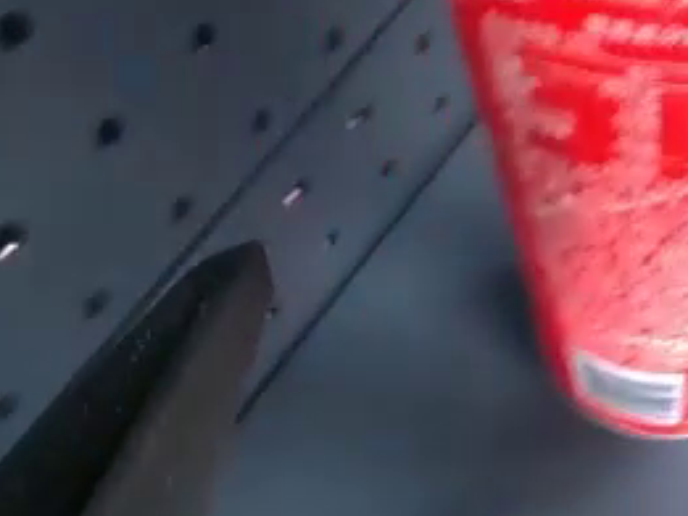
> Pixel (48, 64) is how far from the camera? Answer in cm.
I'd estimate 15.2 cm.
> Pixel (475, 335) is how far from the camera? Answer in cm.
I'd estimate 22.7 cm.
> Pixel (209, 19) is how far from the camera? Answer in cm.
I'd estimate 17.1 cm.
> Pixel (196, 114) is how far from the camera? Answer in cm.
I'd estimate 17.9 cm.
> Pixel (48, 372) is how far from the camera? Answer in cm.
I'd estimate 18.0 cm.
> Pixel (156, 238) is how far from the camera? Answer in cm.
I'd estimate 18.5 cm.
